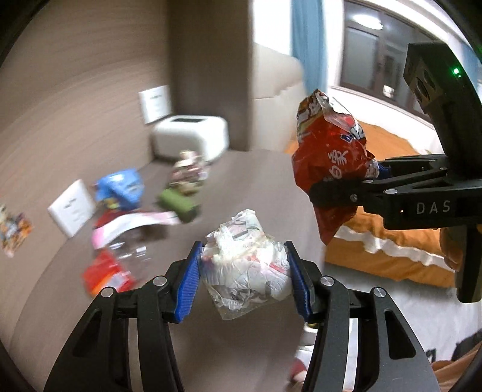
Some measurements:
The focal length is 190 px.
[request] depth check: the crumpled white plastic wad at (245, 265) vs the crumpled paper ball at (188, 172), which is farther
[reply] That would be the crumpled paper ball.
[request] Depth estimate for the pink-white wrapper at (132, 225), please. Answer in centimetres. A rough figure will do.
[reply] About 24 cm.
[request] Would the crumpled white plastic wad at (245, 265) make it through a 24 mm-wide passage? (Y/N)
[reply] N.
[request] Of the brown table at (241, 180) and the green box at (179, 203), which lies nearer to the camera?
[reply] The green box is closer to the camera.
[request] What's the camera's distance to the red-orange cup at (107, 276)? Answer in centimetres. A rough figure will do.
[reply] Approximately 17 cm.
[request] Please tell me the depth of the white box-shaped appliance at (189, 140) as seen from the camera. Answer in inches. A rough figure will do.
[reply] It's 15 in away.
